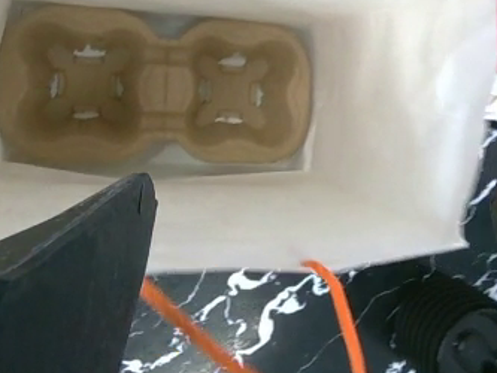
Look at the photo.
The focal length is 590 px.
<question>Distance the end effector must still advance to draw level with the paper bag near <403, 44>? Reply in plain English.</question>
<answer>14.0 centimetres along the approach axis.</answer>
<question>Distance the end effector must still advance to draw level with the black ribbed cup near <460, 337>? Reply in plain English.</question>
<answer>7.8 centimetres along the approach axis.</answer>
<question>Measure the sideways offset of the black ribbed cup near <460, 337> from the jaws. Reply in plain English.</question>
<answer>About 10.9 centimetres to the right, I think.</answer>
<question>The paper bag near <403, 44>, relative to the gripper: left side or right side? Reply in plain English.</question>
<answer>Easy: right.</answer>
